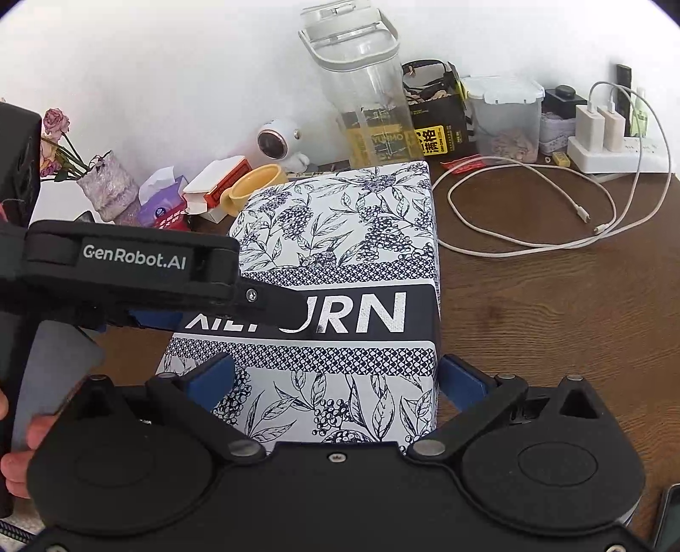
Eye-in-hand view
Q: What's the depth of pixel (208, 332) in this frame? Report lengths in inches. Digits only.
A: 6.7
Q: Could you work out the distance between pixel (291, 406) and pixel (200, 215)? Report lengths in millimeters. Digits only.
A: 594
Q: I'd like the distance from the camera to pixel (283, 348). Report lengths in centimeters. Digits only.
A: 13.9
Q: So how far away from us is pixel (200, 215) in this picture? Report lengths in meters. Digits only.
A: 0.617
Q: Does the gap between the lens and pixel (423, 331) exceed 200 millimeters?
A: no
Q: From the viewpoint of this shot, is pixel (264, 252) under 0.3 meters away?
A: yes
